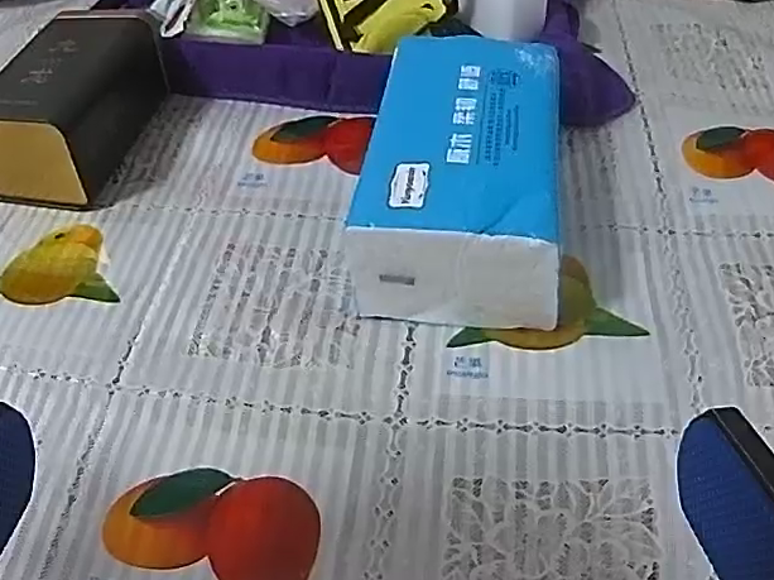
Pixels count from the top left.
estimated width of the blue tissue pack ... 3.3 inches
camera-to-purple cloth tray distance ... 18.4 inches
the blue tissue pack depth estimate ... 12.1 inches
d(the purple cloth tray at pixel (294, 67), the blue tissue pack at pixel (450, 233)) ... 7.8 inches
